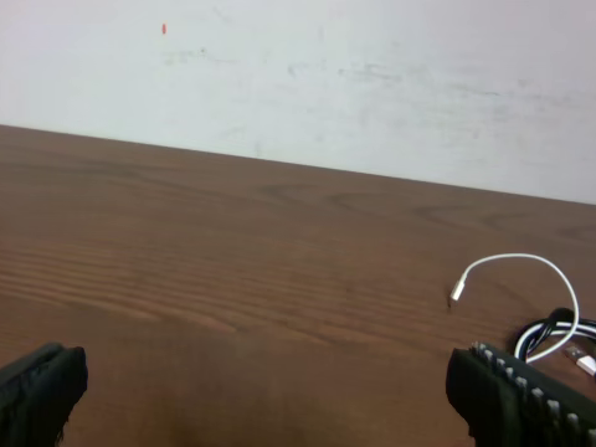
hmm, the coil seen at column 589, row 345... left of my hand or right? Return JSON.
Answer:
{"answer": "right"}
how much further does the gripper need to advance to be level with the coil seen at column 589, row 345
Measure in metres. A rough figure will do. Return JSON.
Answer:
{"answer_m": 0.18}
